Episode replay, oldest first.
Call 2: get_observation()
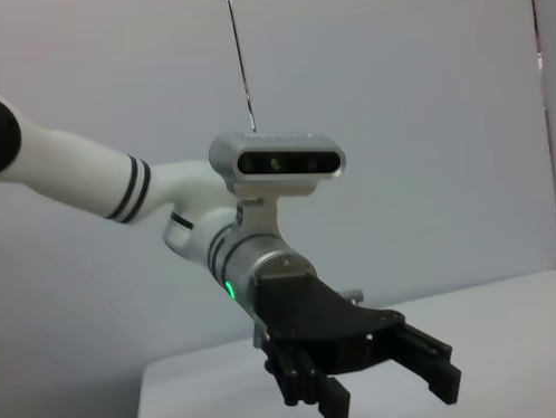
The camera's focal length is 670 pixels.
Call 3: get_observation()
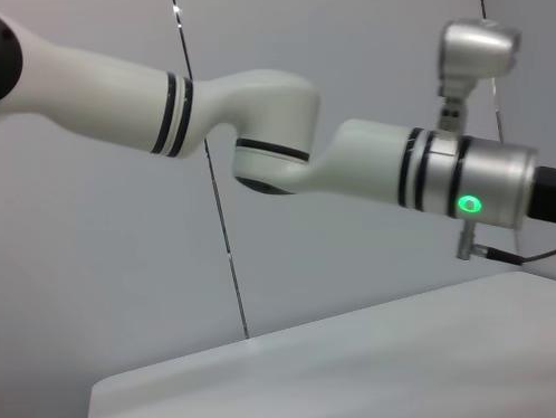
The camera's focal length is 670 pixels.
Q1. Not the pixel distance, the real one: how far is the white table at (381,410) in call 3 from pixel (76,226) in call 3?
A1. 0.430 m.

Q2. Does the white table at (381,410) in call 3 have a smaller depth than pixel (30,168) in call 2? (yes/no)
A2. No.

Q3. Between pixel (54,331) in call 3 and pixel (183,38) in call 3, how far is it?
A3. 0.383 m.

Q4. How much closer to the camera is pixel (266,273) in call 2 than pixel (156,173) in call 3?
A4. 0.345 m.

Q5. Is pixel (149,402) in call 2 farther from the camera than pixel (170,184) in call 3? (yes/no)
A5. No.

